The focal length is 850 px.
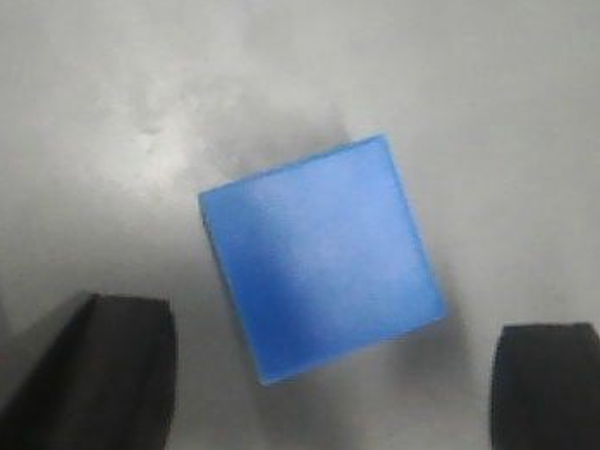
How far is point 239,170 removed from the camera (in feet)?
0.592

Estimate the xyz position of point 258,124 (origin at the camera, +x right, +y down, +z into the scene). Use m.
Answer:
(-0.009, -0.022, 0.183)

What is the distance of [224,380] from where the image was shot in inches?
7.16

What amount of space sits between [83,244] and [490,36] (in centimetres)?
10.3

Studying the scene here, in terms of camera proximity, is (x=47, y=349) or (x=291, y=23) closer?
(x=47, y=349)

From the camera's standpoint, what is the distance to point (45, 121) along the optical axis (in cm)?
17.5

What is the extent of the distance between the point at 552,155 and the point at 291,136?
2.49 inches

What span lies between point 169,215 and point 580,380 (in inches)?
3.94

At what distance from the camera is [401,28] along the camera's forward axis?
19.1 cm

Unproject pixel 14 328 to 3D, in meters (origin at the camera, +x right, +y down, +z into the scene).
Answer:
(-0.055, 0.020, 0.171)

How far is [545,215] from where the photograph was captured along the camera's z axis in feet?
0.650

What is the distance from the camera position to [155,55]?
0.181 meters

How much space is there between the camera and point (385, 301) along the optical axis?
150 millimetres

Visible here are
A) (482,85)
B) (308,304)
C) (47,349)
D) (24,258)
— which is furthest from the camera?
(482,85)

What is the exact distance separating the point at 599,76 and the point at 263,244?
0.337ft

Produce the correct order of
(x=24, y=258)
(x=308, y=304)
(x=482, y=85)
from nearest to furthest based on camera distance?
1. (x=308, y=304)
2. (x=24, y=258)
3. (x=482, y=85)

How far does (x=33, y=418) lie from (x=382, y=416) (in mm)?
110

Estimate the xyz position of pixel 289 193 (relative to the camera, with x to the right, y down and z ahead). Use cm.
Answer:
(-0.2, -0.6, 14.8)

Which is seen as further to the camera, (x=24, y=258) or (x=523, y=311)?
(x=523, y=311)

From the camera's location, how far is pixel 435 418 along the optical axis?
0.629 feet

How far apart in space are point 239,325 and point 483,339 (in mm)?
57

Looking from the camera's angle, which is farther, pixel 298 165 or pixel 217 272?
pixel 217 272

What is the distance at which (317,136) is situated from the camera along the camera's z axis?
186 mm
